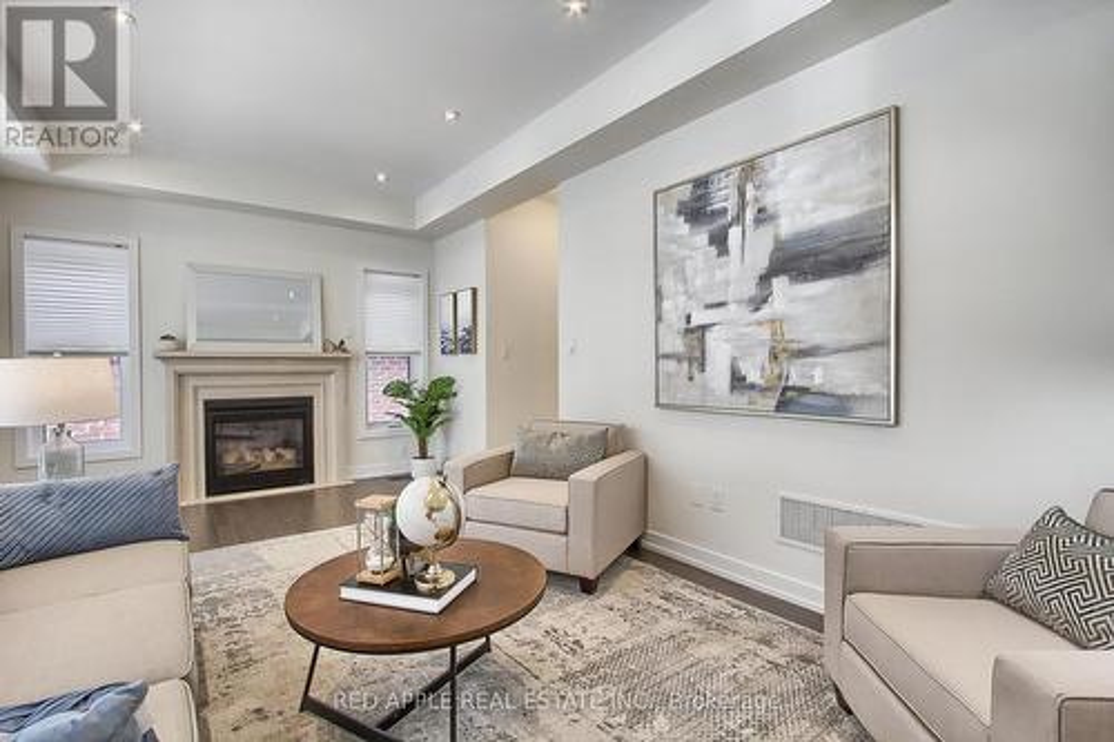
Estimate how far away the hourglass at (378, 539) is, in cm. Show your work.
Edges: (377, 494), (378, 585)
Actual size ≈ 30.2 cm
Size in pixels = √((378 − 377)² + (585 − 494)²) = 91 px
Focal length ≈ 540 px
Distance = focal length × actual size / size in pixels = 540 × 30.2 / 91 = 179.2 cm
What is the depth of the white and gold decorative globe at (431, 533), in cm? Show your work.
Edges: (417, 476), (448, 586)
Actual size ≈ 35.2 cm
Size in pixels = √((448 − 417)² + (586 − 476)²) = 114 px
Distance = focal length × actual size / size in pixels = 540 × 35.2 / 114 = 166.7 cm
